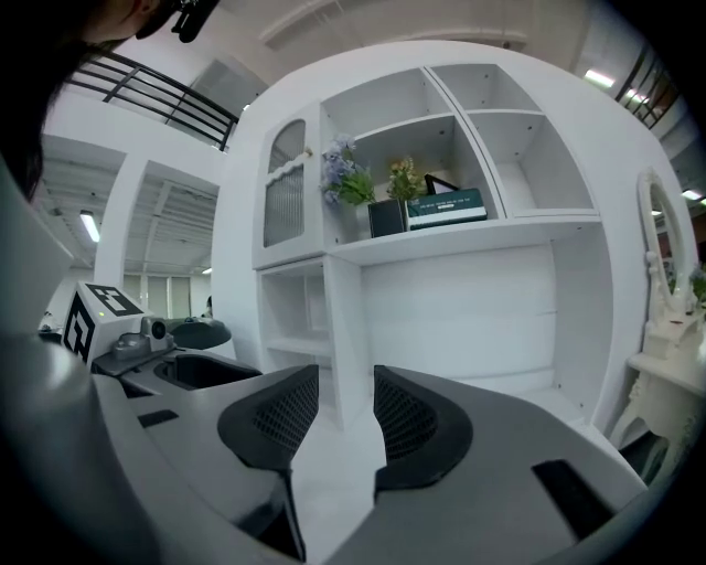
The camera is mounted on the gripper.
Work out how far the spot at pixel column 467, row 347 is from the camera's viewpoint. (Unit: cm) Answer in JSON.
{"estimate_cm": 46.6}
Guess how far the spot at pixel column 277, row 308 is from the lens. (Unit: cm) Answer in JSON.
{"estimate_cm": 56.4}
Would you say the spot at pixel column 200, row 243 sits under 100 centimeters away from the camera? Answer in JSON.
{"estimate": false}
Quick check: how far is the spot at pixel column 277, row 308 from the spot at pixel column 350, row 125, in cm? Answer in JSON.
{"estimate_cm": 82.8}
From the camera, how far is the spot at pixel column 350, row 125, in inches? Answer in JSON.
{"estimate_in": 22.7}
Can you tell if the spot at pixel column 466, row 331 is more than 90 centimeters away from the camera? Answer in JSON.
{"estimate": false}
